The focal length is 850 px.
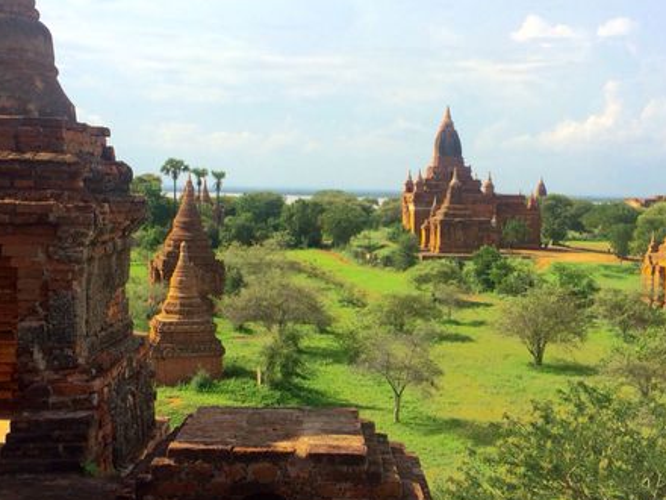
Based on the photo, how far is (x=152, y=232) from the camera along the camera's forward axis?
44.3 meters

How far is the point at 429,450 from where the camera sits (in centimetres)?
1553

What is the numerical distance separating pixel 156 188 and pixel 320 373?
41.0 metres

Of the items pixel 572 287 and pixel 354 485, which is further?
pixel 572 287

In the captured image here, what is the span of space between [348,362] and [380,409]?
472 centimetres

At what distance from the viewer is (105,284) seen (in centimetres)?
614

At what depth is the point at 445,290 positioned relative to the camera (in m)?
32.3

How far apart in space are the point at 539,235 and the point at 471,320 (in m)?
30.9

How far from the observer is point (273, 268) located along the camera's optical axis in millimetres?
32530

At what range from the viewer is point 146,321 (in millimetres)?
24537

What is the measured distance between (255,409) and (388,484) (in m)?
1.13

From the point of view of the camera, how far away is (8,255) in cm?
544

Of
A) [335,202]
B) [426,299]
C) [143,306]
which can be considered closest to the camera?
[143,306]

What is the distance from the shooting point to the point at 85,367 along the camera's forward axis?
5597 mm

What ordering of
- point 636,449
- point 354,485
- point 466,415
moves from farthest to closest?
point 466,415 > point 636,449 > point 354,485

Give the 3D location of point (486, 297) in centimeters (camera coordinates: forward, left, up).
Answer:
(3635, -659, -204)

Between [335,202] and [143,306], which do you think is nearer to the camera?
[143,306]

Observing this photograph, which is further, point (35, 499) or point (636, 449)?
point (636, 449)

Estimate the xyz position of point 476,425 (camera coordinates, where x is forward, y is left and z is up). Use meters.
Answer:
(17.34, -2.91, -3.54)

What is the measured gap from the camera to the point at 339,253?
2131 inches

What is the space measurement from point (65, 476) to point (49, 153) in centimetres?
199

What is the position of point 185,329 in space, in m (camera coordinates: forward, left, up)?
(19.88, 3.36, -1.81)

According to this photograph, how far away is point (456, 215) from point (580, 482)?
40919 millimetres
